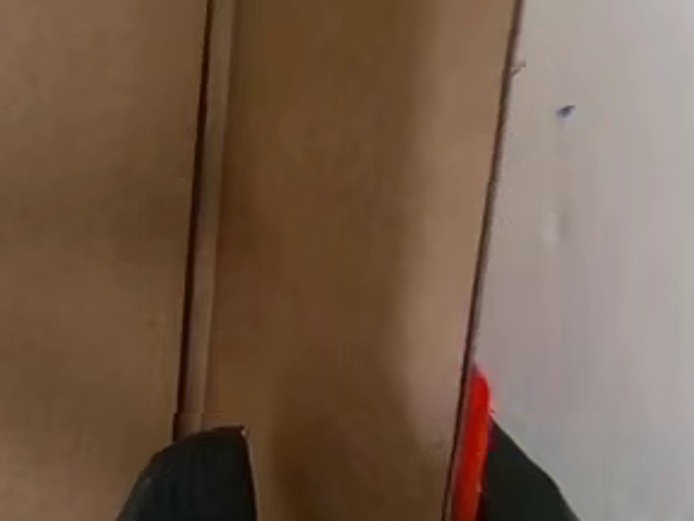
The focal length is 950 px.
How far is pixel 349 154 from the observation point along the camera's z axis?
0.082 metres

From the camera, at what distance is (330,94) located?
8.5cm

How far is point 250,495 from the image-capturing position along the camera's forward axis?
0.074 meters

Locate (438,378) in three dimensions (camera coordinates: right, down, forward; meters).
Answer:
(0.007, 0.009, 0.071)

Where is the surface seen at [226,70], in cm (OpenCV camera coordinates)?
(-1.3, -1.9, 9.9)

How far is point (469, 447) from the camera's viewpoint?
0.232 feet

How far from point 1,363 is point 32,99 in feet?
0.080

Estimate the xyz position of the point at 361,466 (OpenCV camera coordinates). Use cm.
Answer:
(0.1, 1.7, 7.9)

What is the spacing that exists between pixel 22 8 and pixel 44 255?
0.86 inches

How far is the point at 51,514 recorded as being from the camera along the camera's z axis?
0.092 meters

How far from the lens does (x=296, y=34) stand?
89 mm

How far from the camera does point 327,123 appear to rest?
85mm

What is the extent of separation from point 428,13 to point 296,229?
2.4 centimetres

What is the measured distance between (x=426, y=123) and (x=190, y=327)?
39 mm

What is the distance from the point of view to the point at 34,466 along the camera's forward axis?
0.090 metres

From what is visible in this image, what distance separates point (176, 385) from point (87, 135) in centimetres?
2.8

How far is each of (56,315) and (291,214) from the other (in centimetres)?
2.5

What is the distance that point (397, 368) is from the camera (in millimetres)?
75
